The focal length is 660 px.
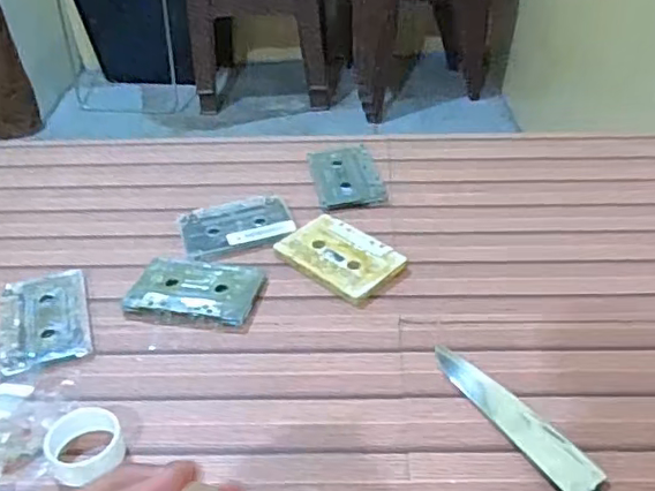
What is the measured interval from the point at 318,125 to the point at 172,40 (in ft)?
2.037

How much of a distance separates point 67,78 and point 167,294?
7.449 ft

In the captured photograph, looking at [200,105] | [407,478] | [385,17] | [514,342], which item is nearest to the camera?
[407,478]

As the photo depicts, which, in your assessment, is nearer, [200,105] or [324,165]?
[324,165]

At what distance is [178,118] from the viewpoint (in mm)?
2509

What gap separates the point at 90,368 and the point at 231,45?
2.245 metres

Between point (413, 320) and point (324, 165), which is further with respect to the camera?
point (324, 165)

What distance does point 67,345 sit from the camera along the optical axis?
1.599ft

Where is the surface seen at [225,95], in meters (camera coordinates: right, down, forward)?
(-0.399, -0.590, 2.579)

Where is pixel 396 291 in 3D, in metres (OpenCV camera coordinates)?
(0.055, 0.036, 0.523)

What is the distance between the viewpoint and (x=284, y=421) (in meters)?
0.426

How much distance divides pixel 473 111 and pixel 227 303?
6.566 ft

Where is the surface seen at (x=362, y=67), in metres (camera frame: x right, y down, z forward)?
(0.130, -0.655, 2.401)

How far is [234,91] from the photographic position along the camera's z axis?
8.473 feet

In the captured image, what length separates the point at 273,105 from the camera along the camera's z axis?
253.0 centimetres

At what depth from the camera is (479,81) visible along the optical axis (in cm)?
261.1

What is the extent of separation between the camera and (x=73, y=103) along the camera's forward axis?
254.9 centimetres

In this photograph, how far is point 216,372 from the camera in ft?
1.531

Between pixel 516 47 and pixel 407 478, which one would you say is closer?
pixel 407 478

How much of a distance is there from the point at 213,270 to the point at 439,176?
249mm

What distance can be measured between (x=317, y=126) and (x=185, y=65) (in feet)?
1.804

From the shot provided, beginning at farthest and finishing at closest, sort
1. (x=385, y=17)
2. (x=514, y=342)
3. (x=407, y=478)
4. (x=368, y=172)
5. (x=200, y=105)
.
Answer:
(x=200, y=105), (x=385, y=17), (x=368, y=172), (x=514, y=342), (x=407, y=478)

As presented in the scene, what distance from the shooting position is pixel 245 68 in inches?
101.36
